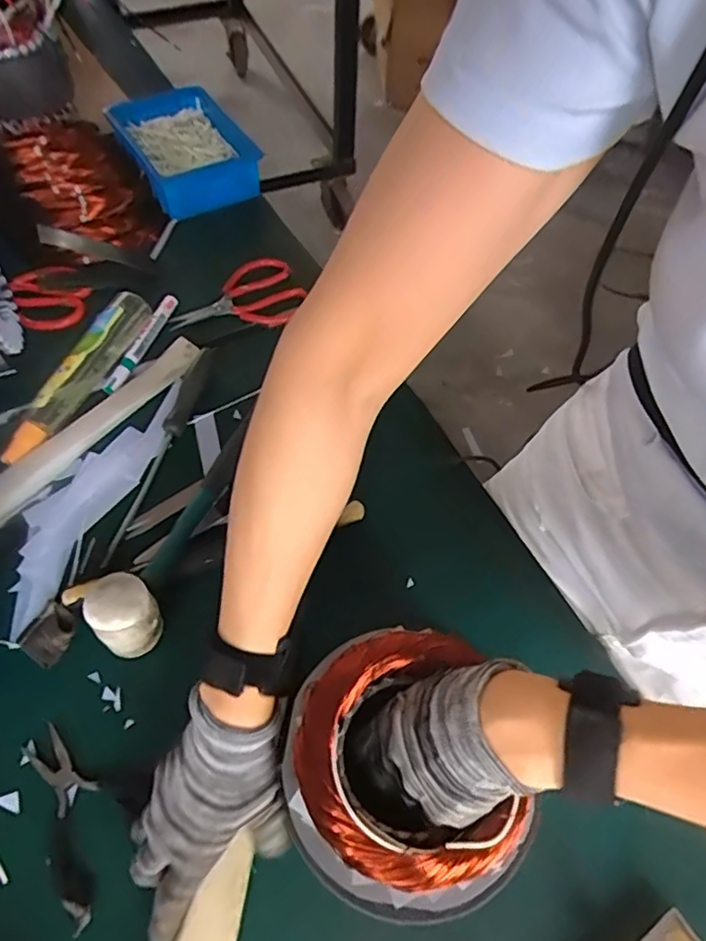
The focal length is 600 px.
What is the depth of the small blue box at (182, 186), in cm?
83.8
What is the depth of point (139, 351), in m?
0.642
